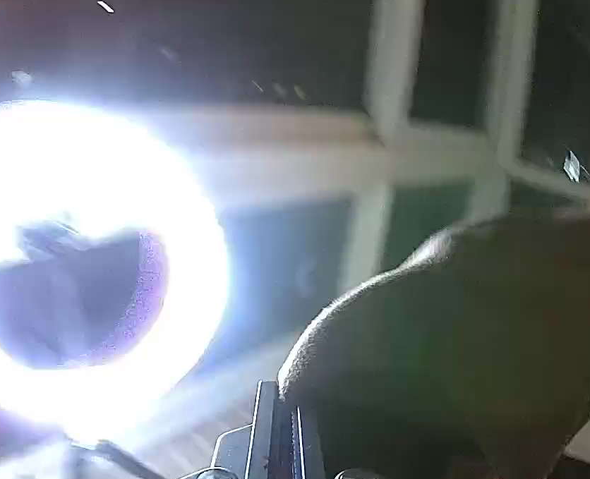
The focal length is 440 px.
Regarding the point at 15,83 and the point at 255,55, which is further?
the point at 255,55

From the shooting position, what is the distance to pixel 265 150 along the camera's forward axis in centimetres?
60.3

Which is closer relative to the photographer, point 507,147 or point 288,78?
point 288,78

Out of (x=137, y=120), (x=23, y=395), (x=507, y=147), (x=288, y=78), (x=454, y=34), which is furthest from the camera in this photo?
(x=507, y=147)

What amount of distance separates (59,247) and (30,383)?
0.445ft

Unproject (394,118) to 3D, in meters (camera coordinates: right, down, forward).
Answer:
(0.192, -0.237, 0.814)

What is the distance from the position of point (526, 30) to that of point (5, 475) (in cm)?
163.3

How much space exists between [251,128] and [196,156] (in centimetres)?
12.4

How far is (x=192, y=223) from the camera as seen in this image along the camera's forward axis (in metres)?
0.378

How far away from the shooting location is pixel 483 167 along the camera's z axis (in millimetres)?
1293

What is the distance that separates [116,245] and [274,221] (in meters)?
0.344

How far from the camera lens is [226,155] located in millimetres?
551

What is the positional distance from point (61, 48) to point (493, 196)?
4.495 feet

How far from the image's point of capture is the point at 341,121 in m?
0.766

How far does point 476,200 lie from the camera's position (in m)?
1.398

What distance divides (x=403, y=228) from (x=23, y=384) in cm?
95.6

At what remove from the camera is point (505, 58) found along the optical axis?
1.181m

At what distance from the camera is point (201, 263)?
1.288 feet

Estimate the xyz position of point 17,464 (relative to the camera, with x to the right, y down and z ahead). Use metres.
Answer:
(-0.394, 0.307, 0.460)

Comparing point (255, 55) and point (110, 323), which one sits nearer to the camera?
point (110, 323)

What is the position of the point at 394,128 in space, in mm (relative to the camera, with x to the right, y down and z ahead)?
(196, -224, 834)

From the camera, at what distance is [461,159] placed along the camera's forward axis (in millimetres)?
1152

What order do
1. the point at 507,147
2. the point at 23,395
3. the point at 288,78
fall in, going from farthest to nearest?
the point at 507,147 → the point at 288,78 → the point at 23,395
